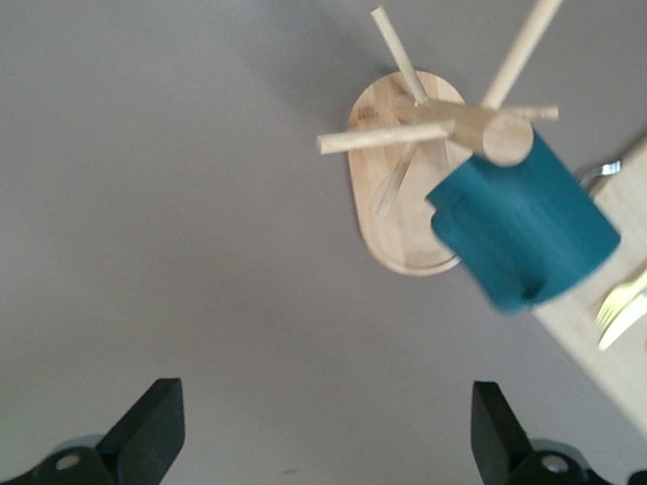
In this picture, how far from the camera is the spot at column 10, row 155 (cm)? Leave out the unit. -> 50.5
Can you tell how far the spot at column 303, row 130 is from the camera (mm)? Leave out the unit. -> 499
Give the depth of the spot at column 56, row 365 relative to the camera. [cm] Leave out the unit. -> 57.9
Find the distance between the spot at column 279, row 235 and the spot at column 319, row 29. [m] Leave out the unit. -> 0.214
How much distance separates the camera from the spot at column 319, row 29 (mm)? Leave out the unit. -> 469
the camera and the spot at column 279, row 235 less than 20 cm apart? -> nope
